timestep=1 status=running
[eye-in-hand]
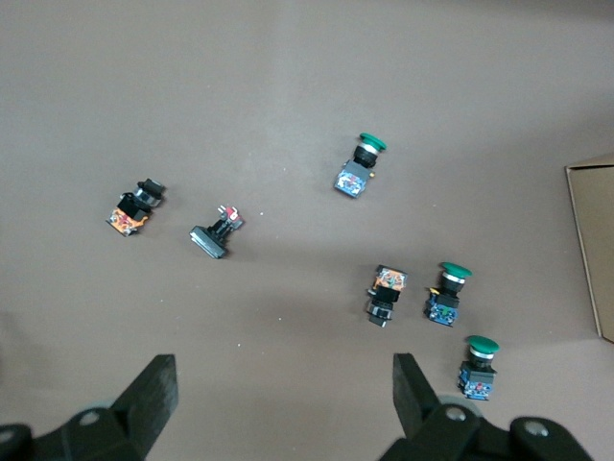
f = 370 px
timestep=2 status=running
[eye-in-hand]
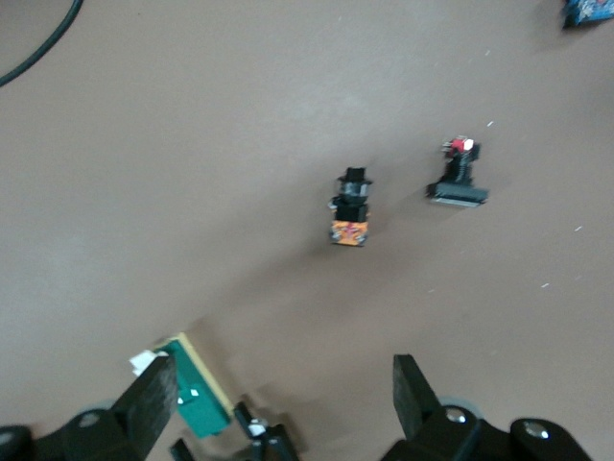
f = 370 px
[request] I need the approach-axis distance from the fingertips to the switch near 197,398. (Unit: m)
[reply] 0.239 m
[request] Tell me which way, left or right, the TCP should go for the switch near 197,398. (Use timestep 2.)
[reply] left
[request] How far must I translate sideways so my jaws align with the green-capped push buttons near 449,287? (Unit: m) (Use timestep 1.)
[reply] 0.197 m to the right
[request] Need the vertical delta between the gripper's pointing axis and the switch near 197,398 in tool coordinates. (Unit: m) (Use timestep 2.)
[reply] 0.157 m down
